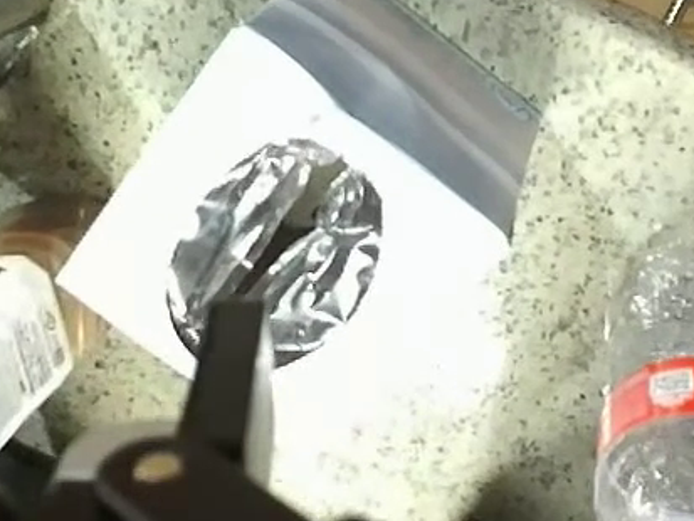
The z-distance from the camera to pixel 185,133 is 41.0 cm.
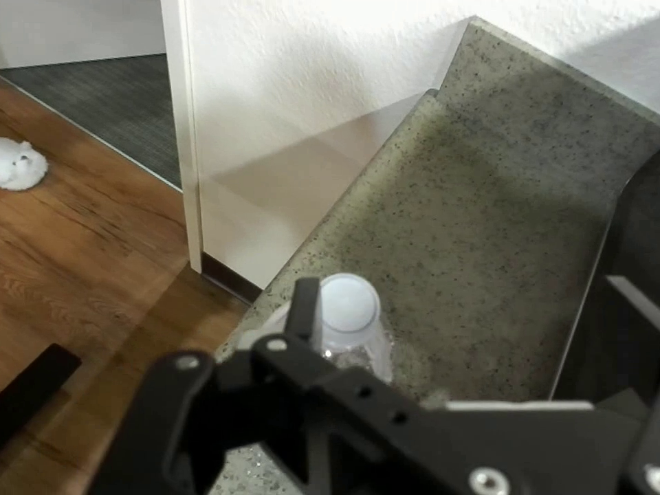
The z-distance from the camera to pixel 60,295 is 126.6 cm.
